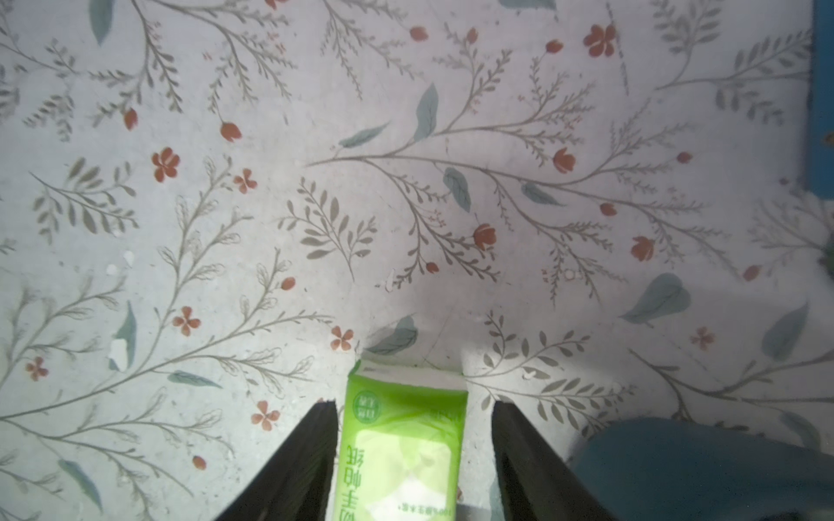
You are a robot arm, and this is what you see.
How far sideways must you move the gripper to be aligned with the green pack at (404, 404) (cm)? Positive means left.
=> 0.4
